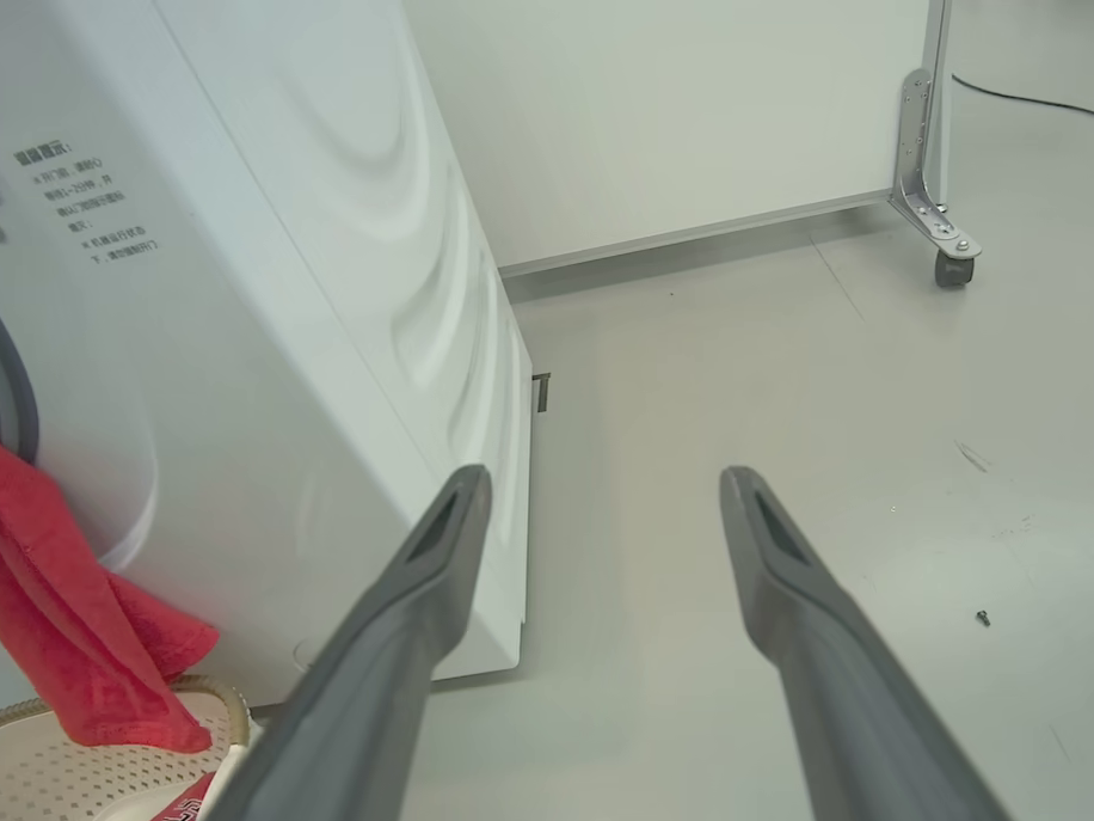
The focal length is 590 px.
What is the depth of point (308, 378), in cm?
26.1
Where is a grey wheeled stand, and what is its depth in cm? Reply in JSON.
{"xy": [908, 195], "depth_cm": 81.2}
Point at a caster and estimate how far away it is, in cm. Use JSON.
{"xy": [956, 270], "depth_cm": 72.5}
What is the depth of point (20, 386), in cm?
27.2
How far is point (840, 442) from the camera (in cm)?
60.9
